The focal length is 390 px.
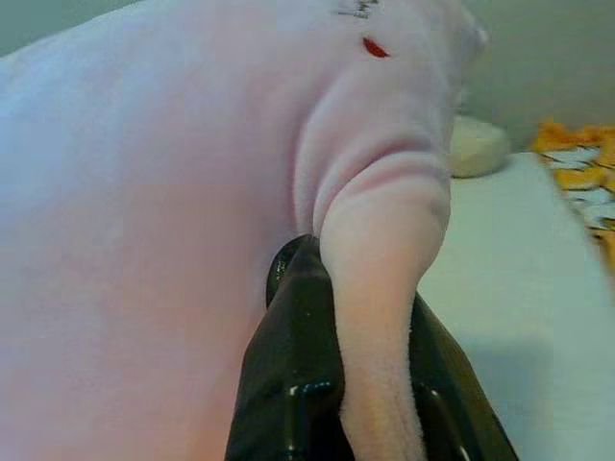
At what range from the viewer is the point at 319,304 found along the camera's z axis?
0.069m

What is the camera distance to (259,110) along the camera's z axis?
0.346 feet

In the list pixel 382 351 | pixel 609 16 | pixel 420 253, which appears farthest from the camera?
pixel 609 16

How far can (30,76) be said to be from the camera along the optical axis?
0.116 meters

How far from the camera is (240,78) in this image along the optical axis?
10.7 centimetres

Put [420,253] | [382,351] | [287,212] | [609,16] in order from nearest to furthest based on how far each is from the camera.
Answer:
[382,351]
[420,253]
[287,212]
[609,16]

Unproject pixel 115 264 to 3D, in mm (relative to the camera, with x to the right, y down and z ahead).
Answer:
(-49, 9, 102)

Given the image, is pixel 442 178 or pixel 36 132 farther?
pixel 36 132

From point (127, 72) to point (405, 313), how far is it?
0.098 m

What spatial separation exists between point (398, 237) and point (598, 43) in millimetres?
1012

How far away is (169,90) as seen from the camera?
10.6 centimetres

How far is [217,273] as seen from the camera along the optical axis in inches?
3.97

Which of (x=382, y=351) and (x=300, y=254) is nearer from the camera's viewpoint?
(x=382, y=351)

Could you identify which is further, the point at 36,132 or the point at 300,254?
the point at 36,132

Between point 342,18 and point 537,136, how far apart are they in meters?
0.926

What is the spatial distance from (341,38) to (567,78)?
95.1 cm

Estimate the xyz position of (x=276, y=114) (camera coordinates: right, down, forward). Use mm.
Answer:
(-8, -31, 105)

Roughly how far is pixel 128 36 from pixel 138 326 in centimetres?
8.3

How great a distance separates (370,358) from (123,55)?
4.21 inches

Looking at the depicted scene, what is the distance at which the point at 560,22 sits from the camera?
0.806 m

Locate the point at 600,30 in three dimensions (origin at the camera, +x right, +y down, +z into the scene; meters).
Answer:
(0.608, -0.411, 0.802)

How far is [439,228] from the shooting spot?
84mm

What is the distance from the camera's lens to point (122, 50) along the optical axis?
0.112 meters
